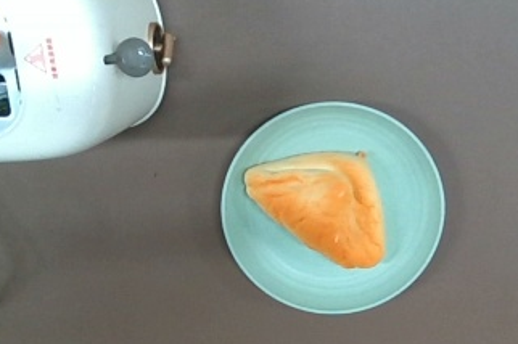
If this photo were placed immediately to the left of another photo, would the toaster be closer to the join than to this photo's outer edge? No
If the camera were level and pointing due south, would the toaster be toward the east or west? East
